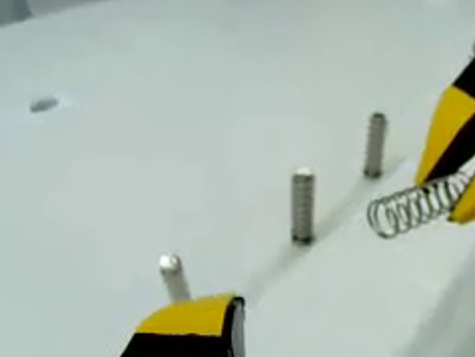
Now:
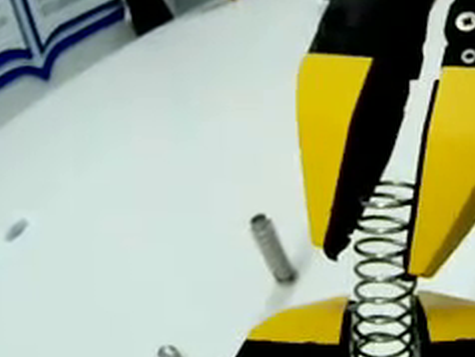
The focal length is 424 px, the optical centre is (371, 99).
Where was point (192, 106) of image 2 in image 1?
[257, 55]
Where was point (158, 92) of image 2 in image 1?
[227, 32]
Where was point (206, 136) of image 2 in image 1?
[264, 86]
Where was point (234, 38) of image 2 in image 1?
[313, 10]
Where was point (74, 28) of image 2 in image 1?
out of view
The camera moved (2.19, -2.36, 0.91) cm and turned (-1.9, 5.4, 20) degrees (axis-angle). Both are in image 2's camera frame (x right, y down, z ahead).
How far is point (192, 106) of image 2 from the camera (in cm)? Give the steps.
In image 1: (257, 55)
Lens distortion: too large to triangulate
Estimated depth ≈ 58.6 cm
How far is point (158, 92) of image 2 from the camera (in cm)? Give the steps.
In image 1: (227, 32)
Lens distortion: too large to triangulate
Estimated depth ≈ 67.8 cm
